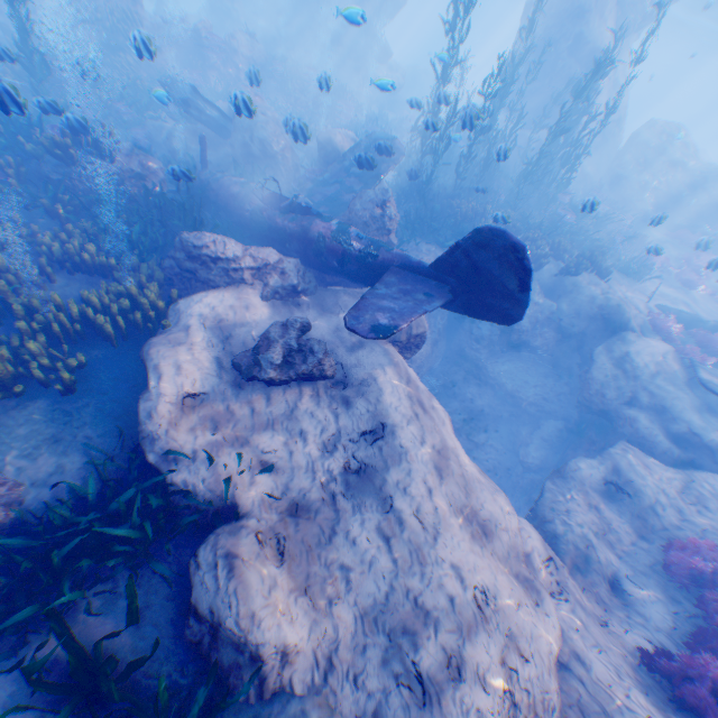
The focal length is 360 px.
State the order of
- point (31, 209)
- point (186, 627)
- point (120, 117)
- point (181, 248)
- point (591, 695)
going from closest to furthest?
point (186, 627) → point (591, 695) → point (181, 248) → point (31, 209) → point (120, 117)

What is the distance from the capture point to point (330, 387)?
682 centimetres

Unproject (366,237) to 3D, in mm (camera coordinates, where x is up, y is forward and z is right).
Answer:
(2755, 8125, 165)

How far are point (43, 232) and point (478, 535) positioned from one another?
37.7 feet

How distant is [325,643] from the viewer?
402 centimetres

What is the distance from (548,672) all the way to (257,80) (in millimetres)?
15891

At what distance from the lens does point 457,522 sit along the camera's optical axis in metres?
5.29

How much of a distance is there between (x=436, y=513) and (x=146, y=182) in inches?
469

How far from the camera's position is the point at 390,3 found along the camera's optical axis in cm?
2831

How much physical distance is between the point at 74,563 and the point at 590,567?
855 cm

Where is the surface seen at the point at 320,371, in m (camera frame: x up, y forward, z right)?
(-0.23, 6.39, -0.69)

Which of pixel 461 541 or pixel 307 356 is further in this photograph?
pixel 307 356

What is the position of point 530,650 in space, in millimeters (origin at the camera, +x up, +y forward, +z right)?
(-3627, 4473, 2132)

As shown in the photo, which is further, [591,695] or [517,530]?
[517,530]

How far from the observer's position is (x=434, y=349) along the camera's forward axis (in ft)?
47.2

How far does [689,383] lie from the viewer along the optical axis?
39.2 feet

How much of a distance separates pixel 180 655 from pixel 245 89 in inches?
765

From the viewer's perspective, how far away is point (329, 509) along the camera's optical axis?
523cm

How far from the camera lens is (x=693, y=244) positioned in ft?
45.8

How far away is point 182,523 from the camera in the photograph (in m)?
4.70

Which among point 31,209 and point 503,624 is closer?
point 503,624

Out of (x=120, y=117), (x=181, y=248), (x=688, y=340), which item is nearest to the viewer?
(x=181, y=248)

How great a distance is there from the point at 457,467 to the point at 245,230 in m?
8.54
